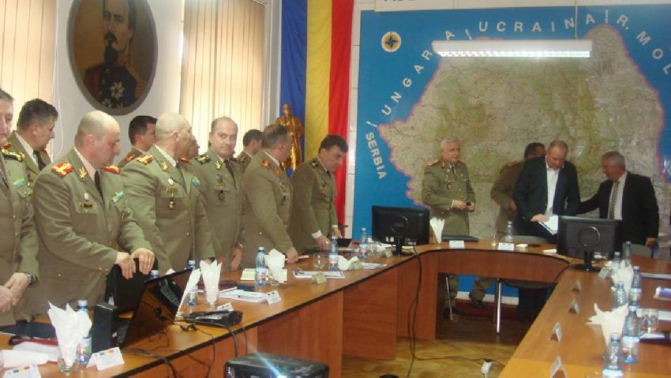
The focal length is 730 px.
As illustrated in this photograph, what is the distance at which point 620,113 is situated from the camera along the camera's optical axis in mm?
6961

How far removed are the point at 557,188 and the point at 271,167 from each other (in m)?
2.72

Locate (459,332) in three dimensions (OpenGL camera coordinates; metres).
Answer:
(0.98, -1.14, -5.84)

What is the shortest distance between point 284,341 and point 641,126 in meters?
4.58

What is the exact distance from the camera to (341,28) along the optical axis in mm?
7848

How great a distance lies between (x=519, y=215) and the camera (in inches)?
259

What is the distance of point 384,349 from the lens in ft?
16.4

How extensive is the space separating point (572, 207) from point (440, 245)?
49.9 inches

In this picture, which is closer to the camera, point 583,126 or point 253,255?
point 253,255

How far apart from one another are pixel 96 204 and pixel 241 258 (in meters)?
1.67

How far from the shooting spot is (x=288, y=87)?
804 cm

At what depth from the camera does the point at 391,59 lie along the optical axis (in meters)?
7.68

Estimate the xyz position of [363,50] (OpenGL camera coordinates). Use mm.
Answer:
(297, 1474, -7785)

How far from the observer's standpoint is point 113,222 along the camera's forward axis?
323 cm

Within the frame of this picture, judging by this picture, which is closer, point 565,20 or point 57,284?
point 57,284

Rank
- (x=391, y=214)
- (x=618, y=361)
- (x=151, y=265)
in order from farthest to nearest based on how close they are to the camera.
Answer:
(x=391, y=214) → (x=151, y=265) → (x=618, y=361)

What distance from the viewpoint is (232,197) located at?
14.8 feet

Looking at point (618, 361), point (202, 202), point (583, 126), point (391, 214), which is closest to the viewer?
point (618, 361)

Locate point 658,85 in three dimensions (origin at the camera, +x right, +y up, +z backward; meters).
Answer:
(3.02, 0.97, -6.86)

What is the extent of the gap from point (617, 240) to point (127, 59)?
12.5ft

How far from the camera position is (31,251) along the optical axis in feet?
9.74

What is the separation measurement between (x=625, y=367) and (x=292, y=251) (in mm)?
2471

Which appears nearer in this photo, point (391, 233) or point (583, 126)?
point (391, 233)
